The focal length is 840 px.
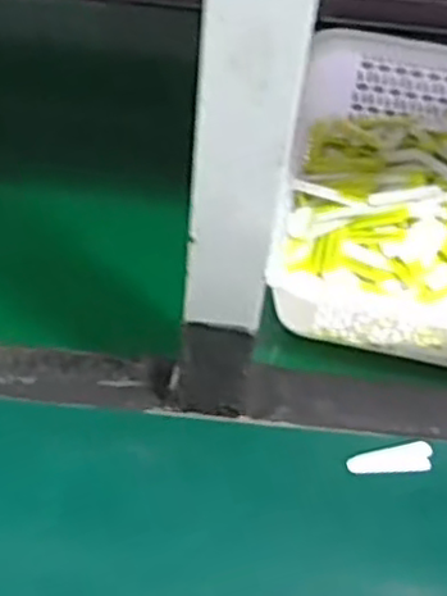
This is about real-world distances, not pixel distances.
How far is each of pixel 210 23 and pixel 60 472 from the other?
0.933 feet

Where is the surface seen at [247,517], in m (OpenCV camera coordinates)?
(0.015, 0.133, 0.497)

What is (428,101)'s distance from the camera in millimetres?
686

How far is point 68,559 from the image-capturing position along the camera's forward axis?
1.556 feet

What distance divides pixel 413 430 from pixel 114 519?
19.9 cm

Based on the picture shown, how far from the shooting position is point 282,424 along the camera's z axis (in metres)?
0.533

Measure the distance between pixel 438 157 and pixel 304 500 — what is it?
285 mm

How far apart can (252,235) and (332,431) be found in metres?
0.178

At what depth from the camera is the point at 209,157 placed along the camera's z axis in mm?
380

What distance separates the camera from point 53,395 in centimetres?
53.5

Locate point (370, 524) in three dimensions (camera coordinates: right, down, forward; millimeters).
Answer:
(90, 138, 500)

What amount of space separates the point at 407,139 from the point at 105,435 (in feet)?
1.084

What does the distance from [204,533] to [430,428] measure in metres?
0.164

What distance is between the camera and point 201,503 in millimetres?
500

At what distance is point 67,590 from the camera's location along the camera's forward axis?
0.465 m

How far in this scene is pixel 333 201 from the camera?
2.055 feet

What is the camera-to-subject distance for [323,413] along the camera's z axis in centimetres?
54.3

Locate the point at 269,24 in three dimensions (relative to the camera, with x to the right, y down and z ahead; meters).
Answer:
(0.017, -0.099, 0.330)
